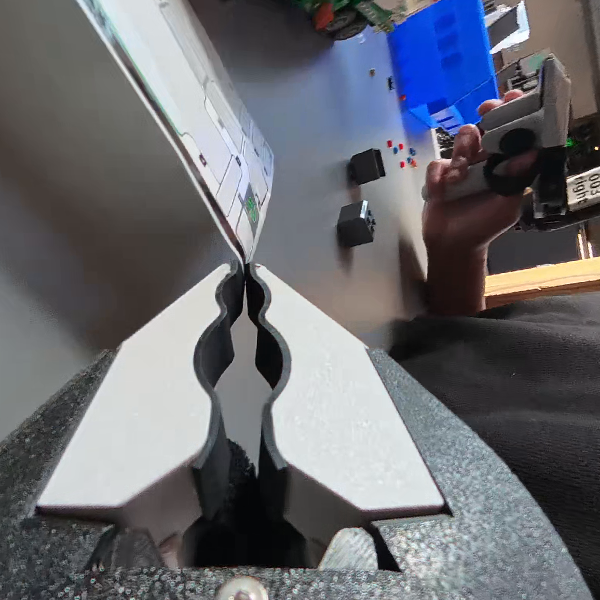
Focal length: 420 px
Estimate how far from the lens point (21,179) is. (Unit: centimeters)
Roughly 10.6 cm.
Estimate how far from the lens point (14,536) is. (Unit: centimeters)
Roughly 5.4 cm.
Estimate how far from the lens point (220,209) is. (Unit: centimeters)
Roughly 13.2 cm.
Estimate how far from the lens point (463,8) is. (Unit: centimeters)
Roughly 55.1 cm.
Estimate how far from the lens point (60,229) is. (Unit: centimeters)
Roughly 11.4 cm.
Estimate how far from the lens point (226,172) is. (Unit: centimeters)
Roughly 14.7 cm.
